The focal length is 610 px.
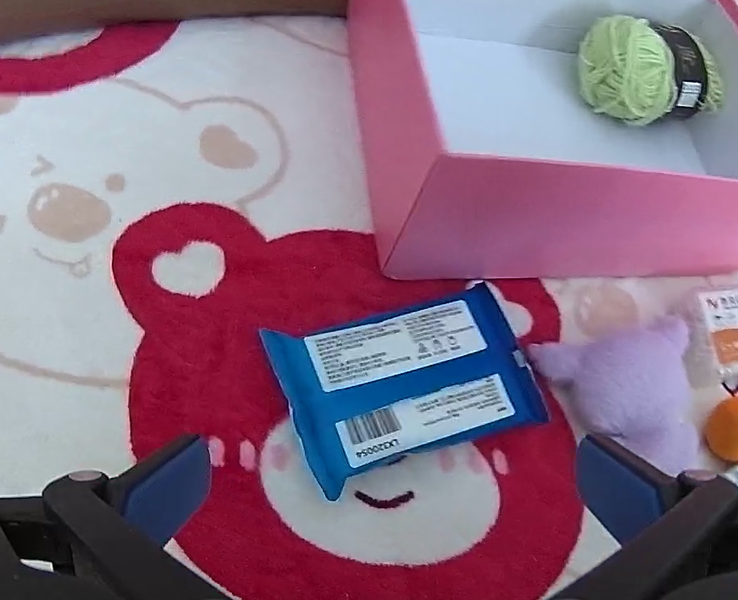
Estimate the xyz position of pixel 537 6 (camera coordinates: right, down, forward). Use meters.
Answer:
(0.120, -0.212, 0.388)

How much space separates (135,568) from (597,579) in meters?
0.06

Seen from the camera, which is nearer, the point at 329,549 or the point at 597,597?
the point at 597,597

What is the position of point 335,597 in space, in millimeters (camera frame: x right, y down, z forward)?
(-16, 131, 245)

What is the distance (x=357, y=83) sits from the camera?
35.7 cm

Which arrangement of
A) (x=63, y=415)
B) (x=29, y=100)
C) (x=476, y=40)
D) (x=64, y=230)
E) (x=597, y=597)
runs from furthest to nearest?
(x=476, y=40) → (x=29, y=100) → (x=64, y=230) → (x=63, y=415) → (x=597, y=597)

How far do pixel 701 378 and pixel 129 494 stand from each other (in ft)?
1.10

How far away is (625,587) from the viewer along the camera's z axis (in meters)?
0.06

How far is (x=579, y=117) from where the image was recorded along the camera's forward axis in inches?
15.87

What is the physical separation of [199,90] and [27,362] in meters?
0.19

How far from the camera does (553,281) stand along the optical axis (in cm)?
34.7

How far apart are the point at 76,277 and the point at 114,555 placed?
25.0 centimetres

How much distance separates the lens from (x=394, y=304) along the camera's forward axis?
0.32 meters

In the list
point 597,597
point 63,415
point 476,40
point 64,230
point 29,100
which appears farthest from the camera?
point 476,40

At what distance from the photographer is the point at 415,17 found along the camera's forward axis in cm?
39.2

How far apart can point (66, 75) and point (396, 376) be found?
0.911 ft

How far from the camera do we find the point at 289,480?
26.6 cm

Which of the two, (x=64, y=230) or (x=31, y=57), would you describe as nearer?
(x=64, y=230)

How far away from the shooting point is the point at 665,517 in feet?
0.26

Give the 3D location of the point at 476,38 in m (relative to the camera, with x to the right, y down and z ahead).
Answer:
(0.079, -0.195, 0.417)

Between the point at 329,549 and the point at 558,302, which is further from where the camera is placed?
the point at 558,302

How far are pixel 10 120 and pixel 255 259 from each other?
184 millimetres

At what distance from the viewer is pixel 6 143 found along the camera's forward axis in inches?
12.10
